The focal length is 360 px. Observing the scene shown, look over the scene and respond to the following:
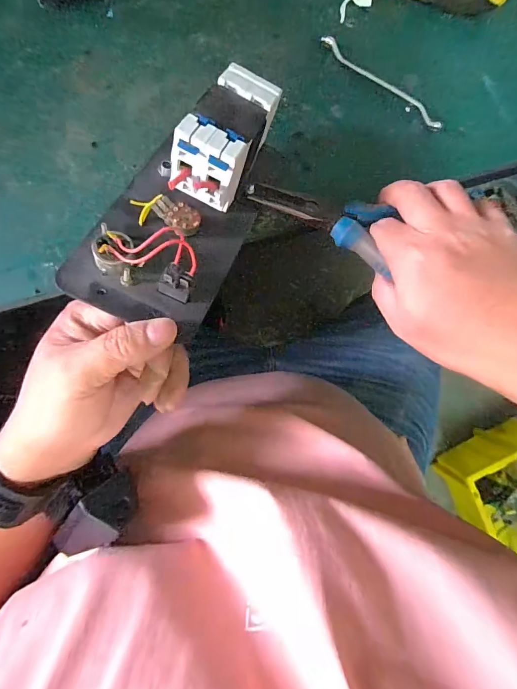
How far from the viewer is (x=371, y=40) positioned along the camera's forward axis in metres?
0.258

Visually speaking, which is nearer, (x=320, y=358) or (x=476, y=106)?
(x=476, y=106)

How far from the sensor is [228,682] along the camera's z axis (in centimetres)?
18.5

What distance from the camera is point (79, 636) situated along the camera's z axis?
0.670ft

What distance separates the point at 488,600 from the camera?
0.653 ft

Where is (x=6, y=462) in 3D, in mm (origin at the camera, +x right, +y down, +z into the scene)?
(-139, 59, 217)

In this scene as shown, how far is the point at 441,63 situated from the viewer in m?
0.266

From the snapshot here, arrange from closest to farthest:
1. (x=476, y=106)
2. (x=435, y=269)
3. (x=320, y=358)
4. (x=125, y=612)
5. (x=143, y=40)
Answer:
1. (x=435, y=269)
2. (x=125, y=612)
3. (x=143, y=40)
4. (x=476, y=106)
5. (x=320, y=358)

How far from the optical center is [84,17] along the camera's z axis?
238 millimetres

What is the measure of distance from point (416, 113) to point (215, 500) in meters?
0.333

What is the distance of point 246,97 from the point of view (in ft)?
0.621

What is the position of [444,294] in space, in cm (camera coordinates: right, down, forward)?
(10.0, -3.1, 18.8)

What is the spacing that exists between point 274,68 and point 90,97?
14.7 centimetres

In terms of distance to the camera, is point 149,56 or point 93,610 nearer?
point 93,610

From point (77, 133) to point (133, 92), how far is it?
5.3 centimetres

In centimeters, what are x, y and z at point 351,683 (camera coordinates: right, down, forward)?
(3.7, 12.9, 16.9)

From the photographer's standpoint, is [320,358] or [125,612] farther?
[320,358]

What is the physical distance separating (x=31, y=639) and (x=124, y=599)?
4.7 centimetres

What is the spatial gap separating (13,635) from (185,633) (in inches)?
3.68

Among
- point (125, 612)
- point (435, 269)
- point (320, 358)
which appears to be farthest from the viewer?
point (320, 358)

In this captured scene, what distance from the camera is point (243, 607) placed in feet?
0.719

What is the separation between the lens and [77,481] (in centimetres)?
24.3

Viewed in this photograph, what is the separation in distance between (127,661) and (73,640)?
3.2 cm
